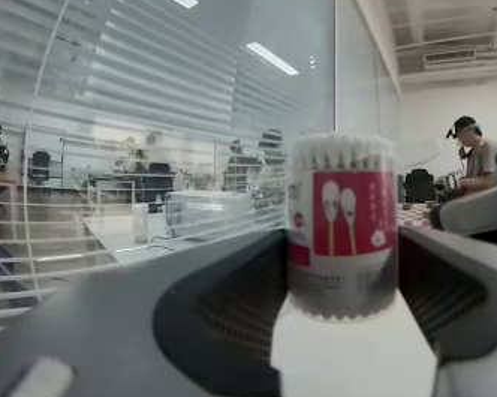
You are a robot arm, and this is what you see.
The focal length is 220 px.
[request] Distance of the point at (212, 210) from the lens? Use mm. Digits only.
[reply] 498
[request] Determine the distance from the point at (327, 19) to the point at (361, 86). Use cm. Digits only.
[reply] 56.2
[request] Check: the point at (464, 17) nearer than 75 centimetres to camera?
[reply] no
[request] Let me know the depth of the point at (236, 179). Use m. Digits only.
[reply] 0.536
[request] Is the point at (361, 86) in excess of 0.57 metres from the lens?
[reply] yes
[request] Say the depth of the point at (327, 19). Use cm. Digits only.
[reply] 74.7
